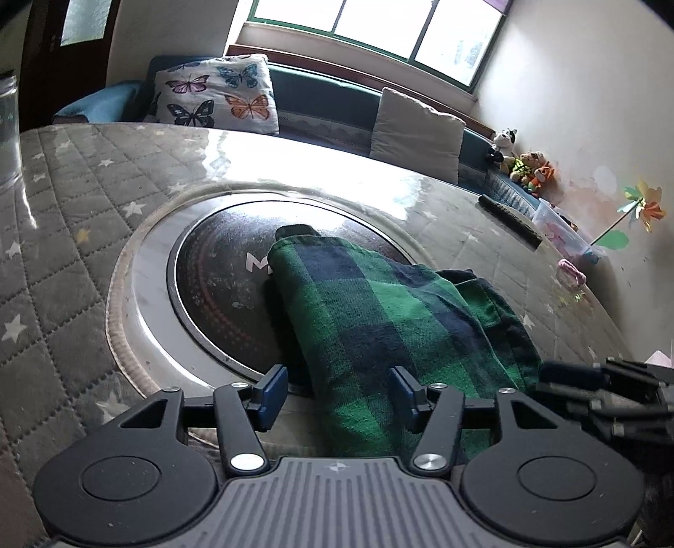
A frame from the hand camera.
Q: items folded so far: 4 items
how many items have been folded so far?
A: 4 items
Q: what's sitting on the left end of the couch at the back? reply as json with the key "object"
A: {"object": "white pillow with colorful butterflies"}
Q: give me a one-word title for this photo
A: plaid
Q: Estimate how far from the lens the surface at (206, 299) is. Give it in m. A rough figure will do.
A: 0.21 m
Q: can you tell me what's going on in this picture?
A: a black gripper is pointed at a folded green and navy checked cloth lying on a quilted, star-patterned table cover, with a couch and window behind it.
Q: Need to know if the surface at (125, 81) is further from the camera than the black remote at (510, 217).
A: yes
